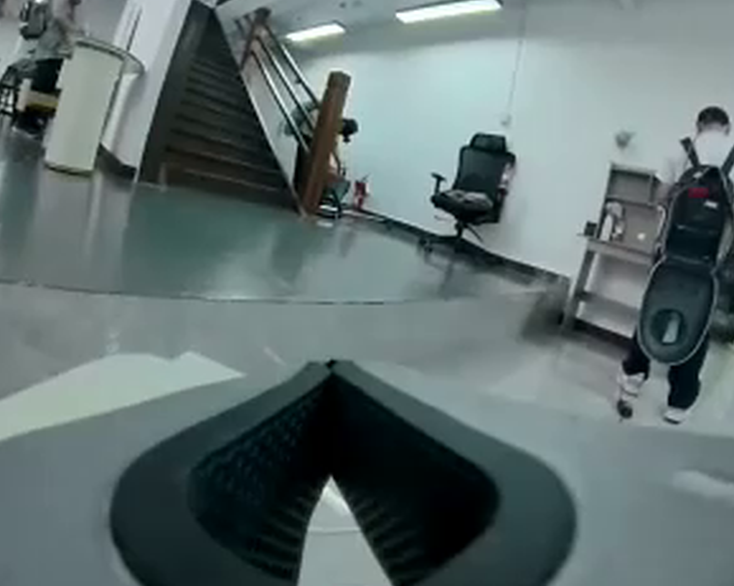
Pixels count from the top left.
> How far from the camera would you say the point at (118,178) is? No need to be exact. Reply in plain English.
The camera sees the point at (118,178) at a depth of 2.0 metres.
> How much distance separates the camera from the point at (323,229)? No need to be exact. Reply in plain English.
Relative to the camera, the point at (323,229) sits at a depth of 2.6 metres.
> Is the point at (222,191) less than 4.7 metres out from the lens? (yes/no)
yes
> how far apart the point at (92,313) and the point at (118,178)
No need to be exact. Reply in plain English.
A string stretched from the point at (92,313) to the point at (118,178) would measure 1.8 metres.
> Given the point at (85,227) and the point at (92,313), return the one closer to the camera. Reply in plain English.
Between the point at (85,227) and the point at (92,313), the lens is nearest to the point at (92,313).
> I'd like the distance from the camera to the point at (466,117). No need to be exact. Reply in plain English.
The distance between the lens and the point at (466,117) is 3.5 metres.
